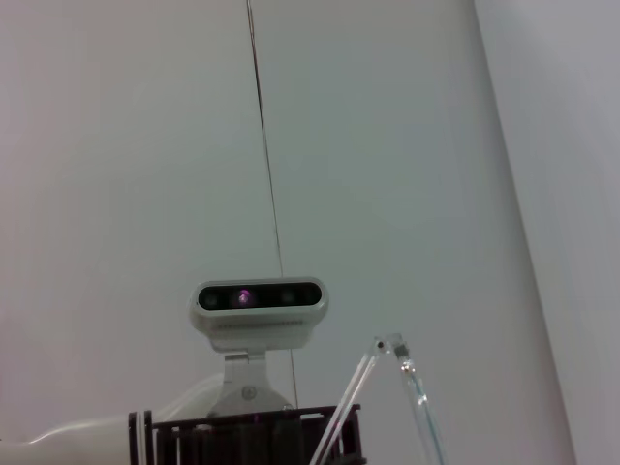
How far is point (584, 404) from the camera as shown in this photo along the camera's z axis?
786 mm

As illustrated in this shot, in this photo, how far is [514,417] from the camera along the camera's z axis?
0.833m

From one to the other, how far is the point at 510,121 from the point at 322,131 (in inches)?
11.37

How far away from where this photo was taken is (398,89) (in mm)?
910

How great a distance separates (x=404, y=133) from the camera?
2.944 ft

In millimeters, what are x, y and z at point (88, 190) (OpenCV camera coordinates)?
(-307, -59, 795)

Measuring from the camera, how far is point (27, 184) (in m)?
0.780

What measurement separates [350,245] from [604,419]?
0.396 meters

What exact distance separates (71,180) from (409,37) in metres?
0.550

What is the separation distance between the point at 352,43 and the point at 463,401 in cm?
56.0

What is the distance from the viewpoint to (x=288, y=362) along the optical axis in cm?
78.8

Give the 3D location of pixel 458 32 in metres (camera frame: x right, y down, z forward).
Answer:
(0.228, -0.324, 0.949)

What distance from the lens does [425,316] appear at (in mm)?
847

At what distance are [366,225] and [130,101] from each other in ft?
1.252

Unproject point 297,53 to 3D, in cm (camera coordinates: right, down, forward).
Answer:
(-2.9, -27.5, 89.8)

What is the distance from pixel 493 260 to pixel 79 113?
62.8 centimetres

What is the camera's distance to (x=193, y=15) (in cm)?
88.7

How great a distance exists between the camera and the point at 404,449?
80.4 centimetres
